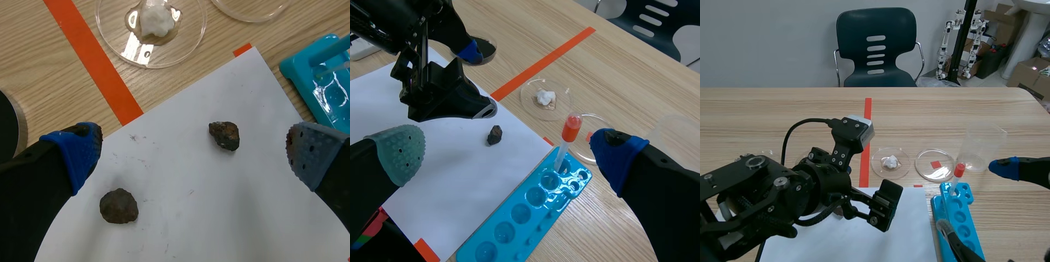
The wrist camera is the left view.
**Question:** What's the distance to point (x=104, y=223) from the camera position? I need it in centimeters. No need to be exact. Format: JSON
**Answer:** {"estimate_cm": 17}

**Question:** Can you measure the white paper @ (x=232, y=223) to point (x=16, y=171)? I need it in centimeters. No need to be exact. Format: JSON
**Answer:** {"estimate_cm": 17}

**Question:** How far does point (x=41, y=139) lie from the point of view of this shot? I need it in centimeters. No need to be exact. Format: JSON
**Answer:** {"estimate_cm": 8}

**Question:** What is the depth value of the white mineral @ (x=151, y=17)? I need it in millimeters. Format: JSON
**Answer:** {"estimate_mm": 183}

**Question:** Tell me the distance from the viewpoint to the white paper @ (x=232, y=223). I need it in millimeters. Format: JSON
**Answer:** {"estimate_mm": 185}

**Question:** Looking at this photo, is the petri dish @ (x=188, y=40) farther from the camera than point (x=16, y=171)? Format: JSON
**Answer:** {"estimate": true}

